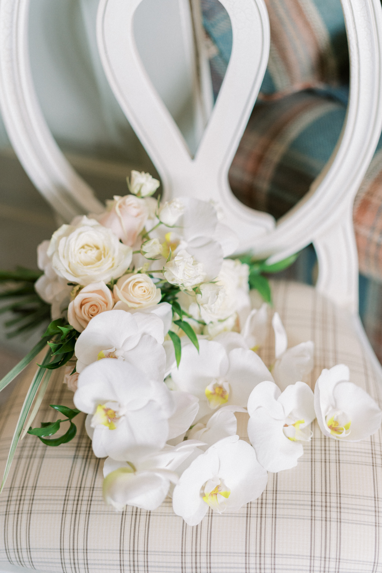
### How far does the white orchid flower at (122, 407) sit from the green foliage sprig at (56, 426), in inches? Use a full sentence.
The green foliage sprig at (56, 426) and the white orchid flower at (122, 407) sit about 3.6 inches from each other.

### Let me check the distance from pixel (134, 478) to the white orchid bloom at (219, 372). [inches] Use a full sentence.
distance from pixel (134, 478) to the white orchid bloom at (219, 372) is roughly 5.1 inches

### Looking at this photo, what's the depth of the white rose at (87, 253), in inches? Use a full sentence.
The photo places the white rose at (87, 253) at a depth of 18.9 inches.

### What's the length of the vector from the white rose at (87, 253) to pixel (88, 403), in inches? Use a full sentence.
The vector from the white rose at (87, 253) to pixel (88, 403) has a length of 5.4 inches.

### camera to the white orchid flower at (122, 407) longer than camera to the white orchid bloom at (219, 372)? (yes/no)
No.

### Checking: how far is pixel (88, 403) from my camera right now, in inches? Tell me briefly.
Measured from the camera, pixel (88, 403) is 16.8 inches away.

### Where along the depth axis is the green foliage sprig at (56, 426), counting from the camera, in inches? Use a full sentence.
The distance from the camera to the green foliage sprig at (56, 426) is 18.7 inches.

